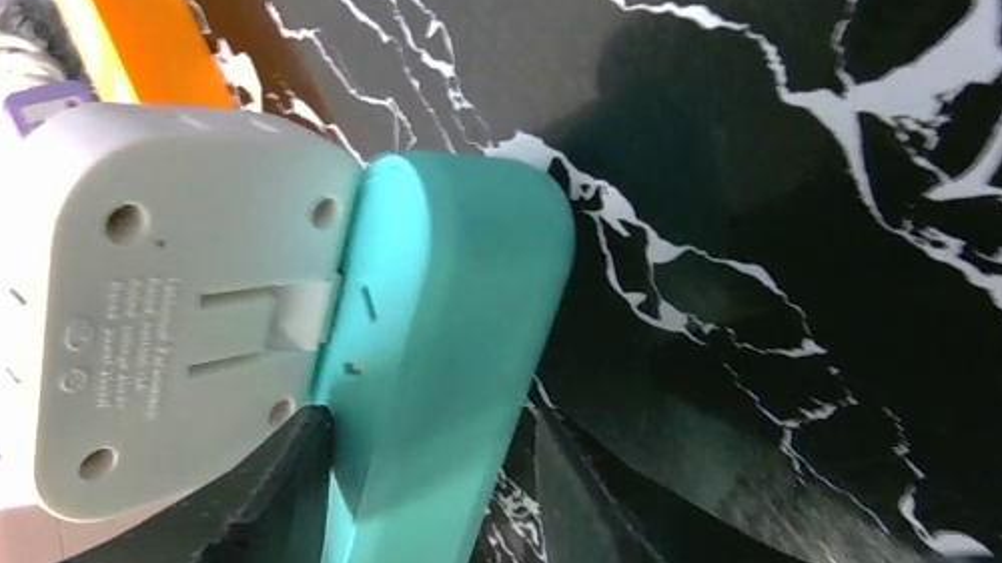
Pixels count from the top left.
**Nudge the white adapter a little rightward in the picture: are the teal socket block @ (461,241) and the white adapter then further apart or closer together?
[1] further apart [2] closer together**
2

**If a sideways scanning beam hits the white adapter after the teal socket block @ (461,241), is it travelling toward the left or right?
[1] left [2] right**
1

